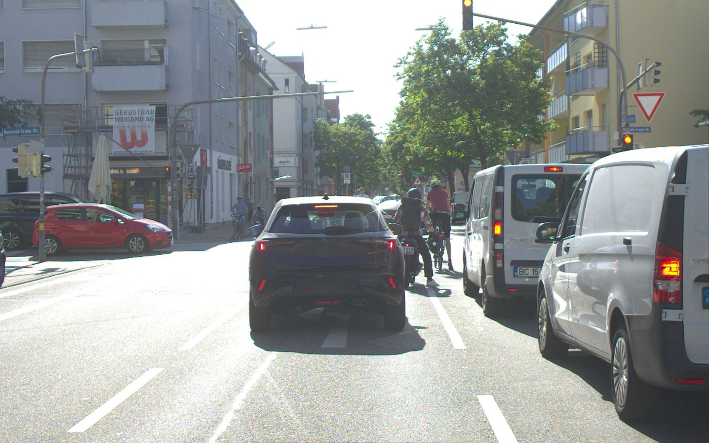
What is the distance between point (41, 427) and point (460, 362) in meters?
4.34

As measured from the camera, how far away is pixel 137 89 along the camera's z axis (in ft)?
185

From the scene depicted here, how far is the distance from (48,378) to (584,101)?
194 feet

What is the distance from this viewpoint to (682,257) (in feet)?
25.2

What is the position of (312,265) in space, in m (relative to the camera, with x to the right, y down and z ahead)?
(-0.43, 0.53, 13.74)

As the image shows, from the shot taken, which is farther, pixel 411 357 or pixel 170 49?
pixel 170 49

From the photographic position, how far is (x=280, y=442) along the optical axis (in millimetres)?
7840

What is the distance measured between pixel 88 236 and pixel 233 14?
106 feet

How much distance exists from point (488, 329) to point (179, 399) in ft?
18.6

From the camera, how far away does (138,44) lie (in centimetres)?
5673

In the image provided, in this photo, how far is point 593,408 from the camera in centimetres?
930

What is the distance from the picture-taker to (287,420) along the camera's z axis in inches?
341

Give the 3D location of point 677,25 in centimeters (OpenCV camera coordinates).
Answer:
(1433, -838, 5569)

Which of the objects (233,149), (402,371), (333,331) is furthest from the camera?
(233,149)

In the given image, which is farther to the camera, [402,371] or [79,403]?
[402,371]

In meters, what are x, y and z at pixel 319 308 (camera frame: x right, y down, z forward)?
(-0.36, 1.03, 14.33)

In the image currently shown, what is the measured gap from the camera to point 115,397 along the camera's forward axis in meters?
9.87

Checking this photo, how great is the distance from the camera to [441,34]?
214 ft

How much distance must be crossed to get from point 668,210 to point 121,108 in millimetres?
54285

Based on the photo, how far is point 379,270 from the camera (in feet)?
45.7

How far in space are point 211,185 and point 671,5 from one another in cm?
2248

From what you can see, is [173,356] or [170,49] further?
[170,49]

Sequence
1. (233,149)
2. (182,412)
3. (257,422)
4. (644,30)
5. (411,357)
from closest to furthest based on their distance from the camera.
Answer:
(257,422) → (182,412) → (411,357) → (644,30) → (233,149)
